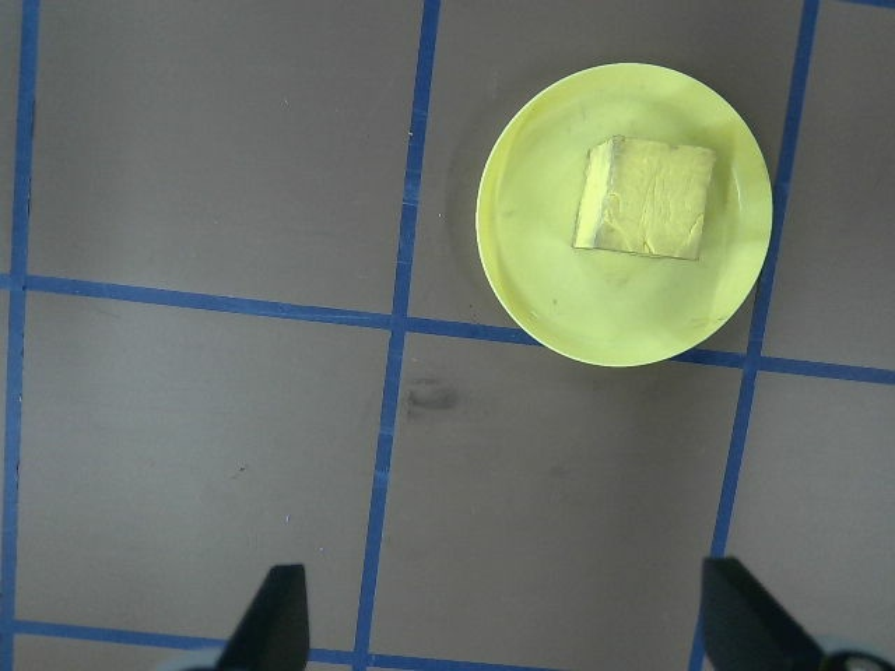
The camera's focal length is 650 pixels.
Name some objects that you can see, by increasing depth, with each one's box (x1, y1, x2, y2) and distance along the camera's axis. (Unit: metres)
- yellow block: [573, 136, 715, 260]; 0.354 m
- yellow plate: [477, 63, 772, 366]; 0.421 m

